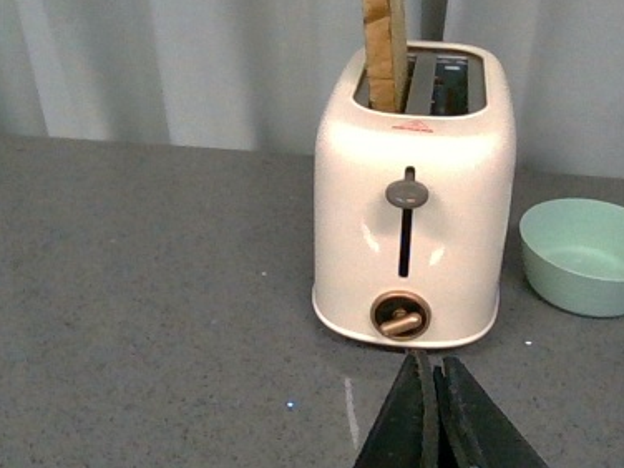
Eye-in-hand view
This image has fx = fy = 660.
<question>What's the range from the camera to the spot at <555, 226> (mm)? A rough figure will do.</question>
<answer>About 563 mm from the camera.</answer>
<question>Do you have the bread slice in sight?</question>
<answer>Yes.</answer>
